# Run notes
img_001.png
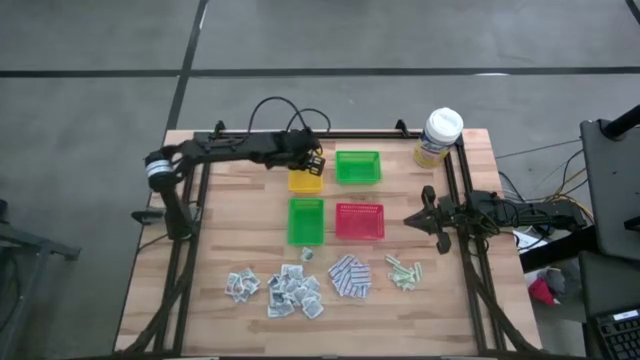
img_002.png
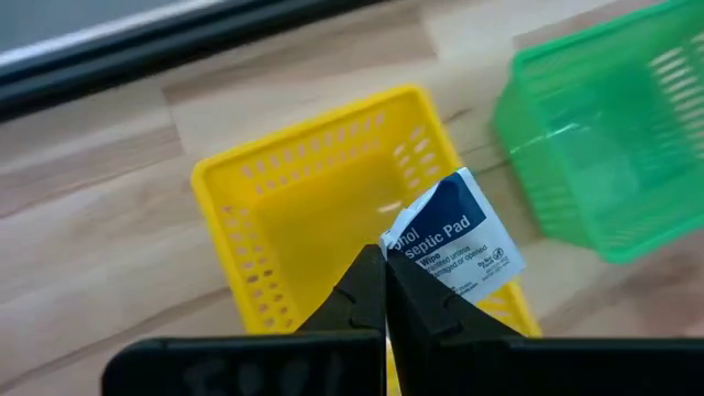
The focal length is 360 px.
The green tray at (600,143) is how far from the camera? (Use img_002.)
Its depth is about 237 mm.
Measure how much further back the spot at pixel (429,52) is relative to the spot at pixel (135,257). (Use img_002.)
37 mm.
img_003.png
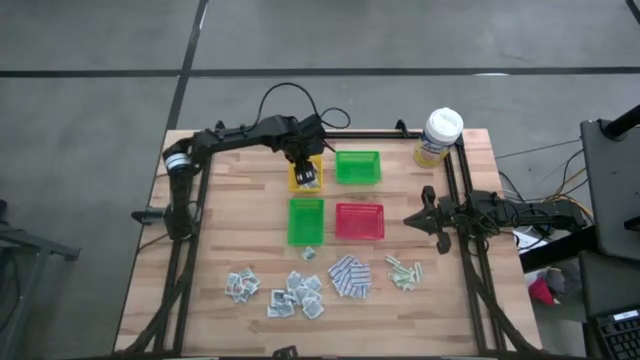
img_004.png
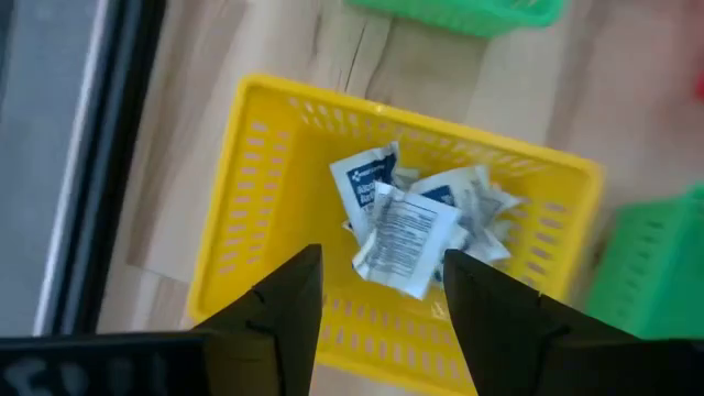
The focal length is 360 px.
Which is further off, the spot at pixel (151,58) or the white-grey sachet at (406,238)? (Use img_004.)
The spot at pixel (151,58) is further away.
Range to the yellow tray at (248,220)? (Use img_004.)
The yellow tray at (248,220) sits about 182 mm away.
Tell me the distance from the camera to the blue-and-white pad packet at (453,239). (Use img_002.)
It's 110 mm away.
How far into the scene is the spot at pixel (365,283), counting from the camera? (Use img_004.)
210 mm from the camera.
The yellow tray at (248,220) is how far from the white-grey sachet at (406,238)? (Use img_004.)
Looks like 80 mm.
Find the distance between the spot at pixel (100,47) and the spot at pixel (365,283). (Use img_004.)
roughly 203 mm
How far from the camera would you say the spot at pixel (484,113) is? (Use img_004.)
198 mm.
